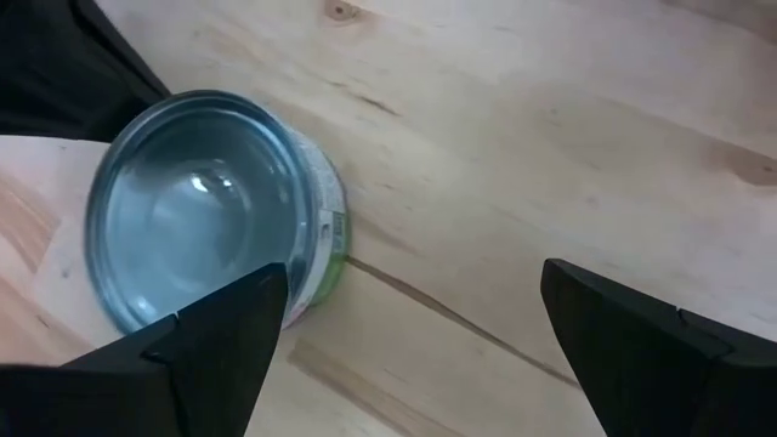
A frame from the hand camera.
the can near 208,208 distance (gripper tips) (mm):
80
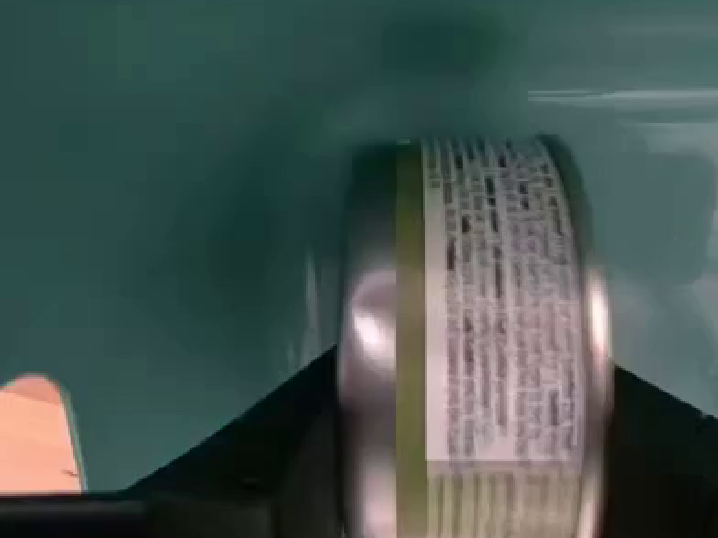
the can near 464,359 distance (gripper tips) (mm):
37
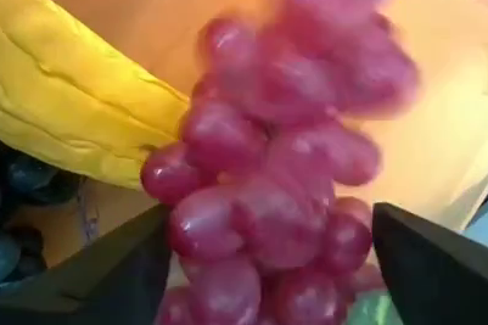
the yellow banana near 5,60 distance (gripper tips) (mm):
76
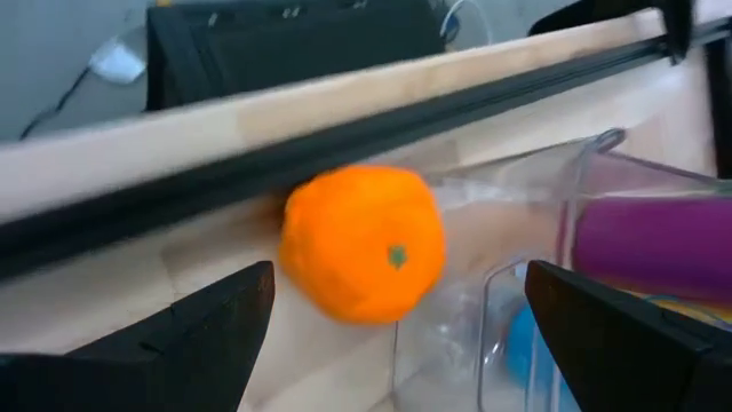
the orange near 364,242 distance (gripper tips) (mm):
33
